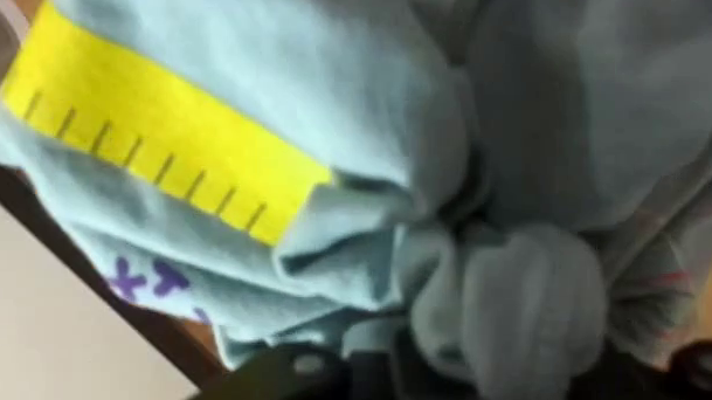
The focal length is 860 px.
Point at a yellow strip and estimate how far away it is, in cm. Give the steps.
Location: (87, 91)
Edge pixels: (139, 176), (191, 83)
Size in pixels = √((191 - 139)² + (176 - 83)²) = 107 px
Physical size ≈ 1.8 cm
Distance = focal length × physical size / size in pixels = 860 × 1.8 / 107 = 14.5 cm
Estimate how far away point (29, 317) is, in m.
1.998
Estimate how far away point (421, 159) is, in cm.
12.9
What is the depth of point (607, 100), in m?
0.133
